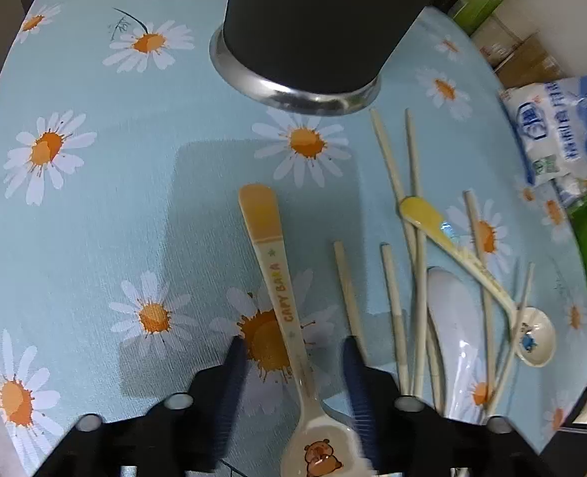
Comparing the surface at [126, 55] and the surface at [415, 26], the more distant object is the surface at [415, 26].
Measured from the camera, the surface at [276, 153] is 15.8 cm away.
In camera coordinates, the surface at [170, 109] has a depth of 15.1 cm.
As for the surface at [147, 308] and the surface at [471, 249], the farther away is the surface at [471, 249].
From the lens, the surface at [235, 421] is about 11.4 cm away.
